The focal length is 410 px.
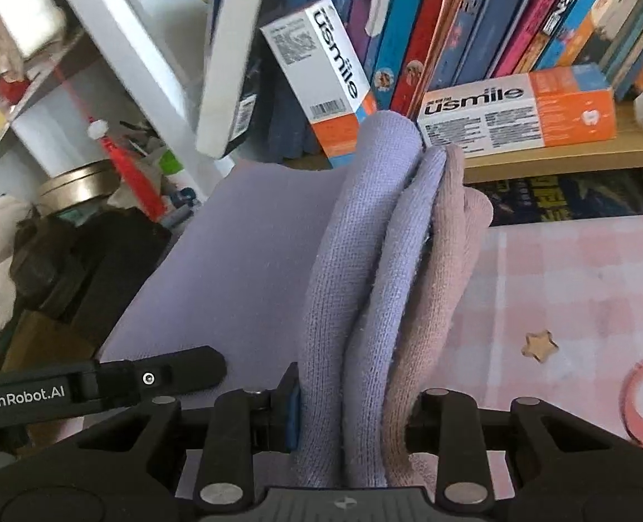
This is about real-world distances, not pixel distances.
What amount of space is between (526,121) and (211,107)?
0.734 feet

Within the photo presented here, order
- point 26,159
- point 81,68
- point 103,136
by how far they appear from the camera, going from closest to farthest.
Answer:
point 103,136 < point 81,68 < point 26,159

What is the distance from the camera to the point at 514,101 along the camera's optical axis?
9.57 inches

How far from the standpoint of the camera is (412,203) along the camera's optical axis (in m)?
0.108

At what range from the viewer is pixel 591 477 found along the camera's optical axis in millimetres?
51

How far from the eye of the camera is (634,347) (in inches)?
6.61

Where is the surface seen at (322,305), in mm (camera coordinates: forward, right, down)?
(106, 0, 11)

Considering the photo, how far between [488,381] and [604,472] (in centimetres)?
15.9

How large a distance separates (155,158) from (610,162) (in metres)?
0.590

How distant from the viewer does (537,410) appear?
0.078 metres

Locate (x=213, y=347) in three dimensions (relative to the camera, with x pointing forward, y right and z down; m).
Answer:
(0.171, -0.046, 0.036)

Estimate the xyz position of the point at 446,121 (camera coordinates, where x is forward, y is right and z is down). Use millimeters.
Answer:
(271, 86, -98)

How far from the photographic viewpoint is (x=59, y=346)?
0.362 m

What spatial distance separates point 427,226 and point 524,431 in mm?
58

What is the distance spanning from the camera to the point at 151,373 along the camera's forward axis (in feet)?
0.463

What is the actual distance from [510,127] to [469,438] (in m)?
0.245

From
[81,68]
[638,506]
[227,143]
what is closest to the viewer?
[638,506]

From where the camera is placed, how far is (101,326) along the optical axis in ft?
1.419

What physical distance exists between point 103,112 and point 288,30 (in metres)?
0.557

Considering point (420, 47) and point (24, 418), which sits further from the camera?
point (420, 47)

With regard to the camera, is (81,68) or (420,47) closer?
(420,47)

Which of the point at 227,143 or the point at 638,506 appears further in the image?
the point at 227,143

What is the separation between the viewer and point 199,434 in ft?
0.279
